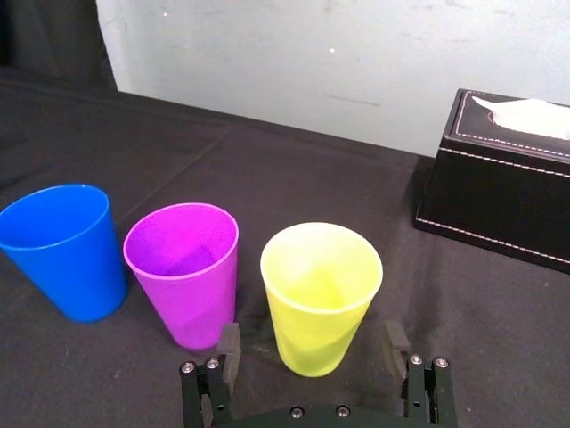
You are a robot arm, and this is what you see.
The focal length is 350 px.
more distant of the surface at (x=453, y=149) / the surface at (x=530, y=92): surface at (x=530, y=92)
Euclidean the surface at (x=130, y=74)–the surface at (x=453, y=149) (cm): 91.9
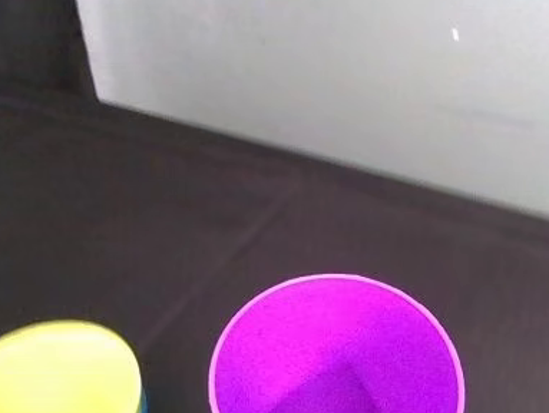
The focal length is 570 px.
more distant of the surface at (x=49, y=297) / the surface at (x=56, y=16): surface at (x=56, y=16)
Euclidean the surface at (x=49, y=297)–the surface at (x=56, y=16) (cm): 54.8
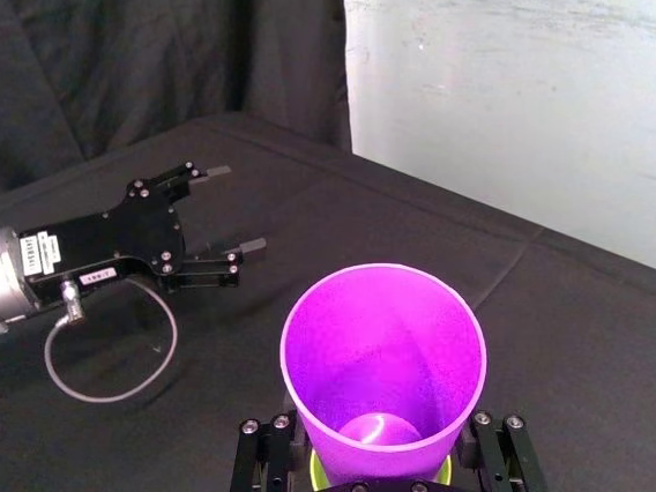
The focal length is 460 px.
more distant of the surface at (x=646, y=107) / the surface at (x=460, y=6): surface at (x=460, y=6)
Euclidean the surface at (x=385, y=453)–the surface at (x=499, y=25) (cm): 71.2
